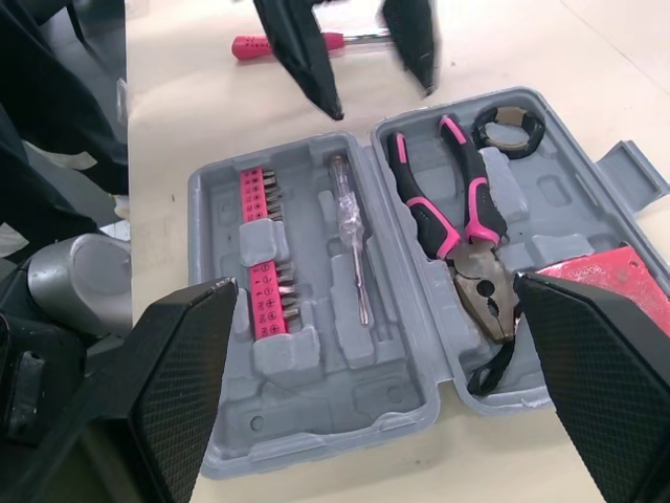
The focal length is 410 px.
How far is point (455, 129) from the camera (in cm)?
27.1
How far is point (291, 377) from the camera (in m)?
0.210
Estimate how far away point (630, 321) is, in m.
0.068
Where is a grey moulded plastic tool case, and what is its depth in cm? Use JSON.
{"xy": [333, 387], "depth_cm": 20.8}
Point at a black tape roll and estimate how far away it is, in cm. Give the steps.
Position in the image: (508, 115)
Edge pixels: (476, 120), (540, 141)
Size in pixels = √((540 - 476)² + (141 - 120)²) = 67 px
True size ≈ 4.4 cm
Distance from the camera = focal length · true size / size in pixels = 410 · 4.4 / 67 = 26.9 cm
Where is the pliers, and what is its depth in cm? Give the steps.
Position in the image: (483, 280)
Edge pixels: (422, 247), (503, 218)
Size in pixels = √((503 - 422)² + (247 - 218)²) = 86 px
True size ≈ 4.9 cm
Distance from the camera = focal length · true size / size in pixels = 410 · 4.9 / 86 = 23.4 cm
